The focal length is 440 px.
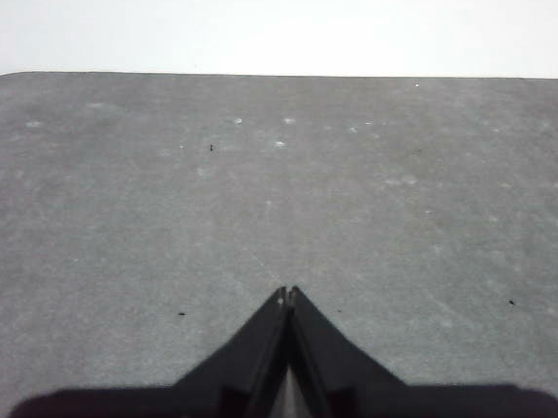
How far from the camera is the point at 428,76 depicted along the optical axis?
0.743 m

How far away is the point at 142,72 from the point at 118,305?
1.700 ft

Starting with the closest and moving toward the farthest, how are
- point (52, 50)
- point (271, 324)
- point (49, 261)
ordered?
1. point (271, 324)
2. point (49, 261)
3. point (52, 50)

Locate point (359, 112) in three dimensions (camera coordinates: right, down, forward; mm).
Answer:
(109, -132, 598)

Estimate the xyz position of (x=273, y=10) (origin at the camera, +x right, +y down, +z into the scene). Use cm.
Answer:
(-0.9, -30.0, 67.0)

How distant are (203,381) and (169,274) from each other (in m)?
0.241

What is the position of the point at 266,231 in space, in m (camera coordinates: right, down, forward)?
(-0.010, 0.018, 0.359)

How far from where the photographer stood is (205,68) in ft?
2.331

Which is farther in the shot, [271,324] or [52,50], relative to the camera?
[52,50]

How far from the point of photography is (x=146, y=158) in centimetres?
46.0

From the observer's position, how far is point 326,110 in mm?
597

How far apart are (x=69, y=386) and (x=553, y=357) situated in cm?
27.5

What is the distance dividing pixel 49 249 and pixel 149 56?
0.452m

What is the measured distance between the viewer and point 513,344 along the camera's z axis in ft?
0.877

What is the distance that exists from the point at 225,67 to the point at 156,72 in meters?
0.109

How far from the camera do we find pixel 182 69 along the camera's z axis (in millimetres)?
709

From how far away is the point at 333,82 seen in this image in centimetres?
69.9

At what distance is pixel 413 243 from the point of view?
0.350 m

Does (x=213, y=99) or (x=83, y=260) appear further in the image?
(x=213, y=99)

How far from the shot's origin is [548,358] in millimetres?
259

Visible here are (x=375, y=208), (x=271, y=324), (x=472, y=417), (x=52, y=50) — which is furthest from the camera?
(x=52, y=50)

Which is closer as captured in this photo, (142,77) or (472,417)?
(472,417)

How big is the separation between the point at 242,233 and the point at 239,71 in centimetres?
43.7
